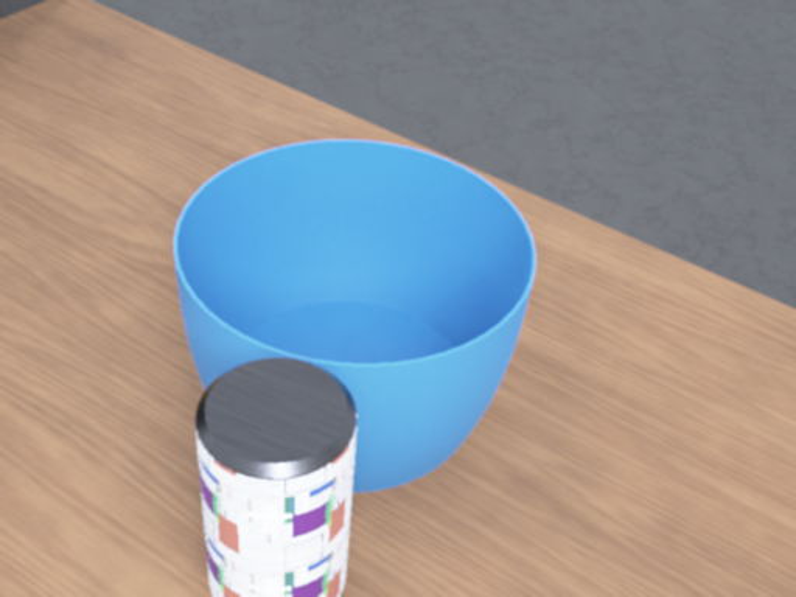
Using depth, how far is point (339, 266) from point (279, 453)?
252 mm.
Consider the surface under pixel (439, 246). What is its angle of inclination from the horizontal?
83°.
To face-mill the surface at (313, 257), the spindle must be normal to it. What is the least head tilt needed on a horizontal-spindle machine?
13°.
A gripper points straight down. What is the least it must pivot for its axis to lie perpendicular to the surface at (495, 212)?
89°.
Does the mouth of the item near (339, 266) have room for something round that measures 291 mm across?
Nope.
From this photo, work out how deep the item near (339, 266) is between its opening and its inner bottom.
110 mm.
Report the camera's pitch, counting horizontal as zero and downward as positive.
41°.
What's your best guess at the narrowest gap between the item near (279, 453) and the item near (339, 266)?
6 mm.
